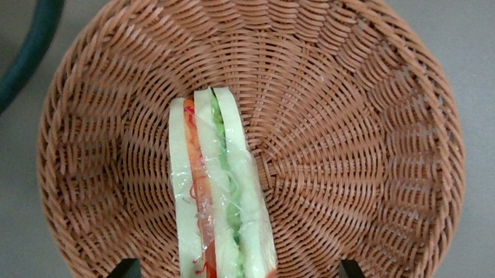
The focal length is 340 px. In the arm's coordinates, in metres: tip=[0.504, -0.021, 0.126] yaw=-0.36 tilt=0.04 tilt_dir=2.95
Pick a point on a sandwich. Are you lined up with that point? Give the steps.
Sandwich: pixel (218, 204)
Where the gripper would land: (244, 256)
Error right in the image: about -0.016 m
Error up in the image: about 0.022 m
Image right, in the arm's axes = (cos(yaw), sin(yaw)) = (cos(-0.36), sin(-0.36)) = (0.936, -0.352)
Image up, in the arm's axes = (-sin(yaw), cos(yaw)) = (0.352, 0.936)
Move = error right * image right + error up * image up = -0.016 * (0.936, -0.352) + 0.022 * (0.352, 0.936) = (-0.007, 0.026) m
Target = tip + move = (0.504, -0.021) + (-0.007, 0.026) = (0.497, 0.005) m
Length of the move = sqrt((-0.007)^2 + 0.026^2) = 0.027 m
Lined up (within 0.02 m)? 0.027 >= 0.02, so no
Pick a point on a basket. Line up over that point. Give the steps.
Basket: pixel (352, 162)
Where the gripper would land: (244, 256)
Error right in the image: about 0.074 m
Error up in the image: about 0.030 m
Image right, in the arm's axes = (cos(yaw), sin(yaw)) = (cos(-0.36), sin(-0.36)) = (0.936, -0.352)
Image up, in the arm's axes = (-sin(yaw), cos(yaw)) = (0.352, 0.936)
Move = error right * image right + error up * image up = 0.074 * (0.936, -0.352) + 0.030 * (0.352, 0.936) = (0.080, 0.002) m
Target = tip + move = (0.504, -0.021) + (0.080, 0.002) = (0.584, -0.019) m
Length of the move = sqrt(0.080^2 + 0.002^2) = 0.080 m
Lined up to begin with (within 0.02 m)? 0.080 >= 0.02, so no
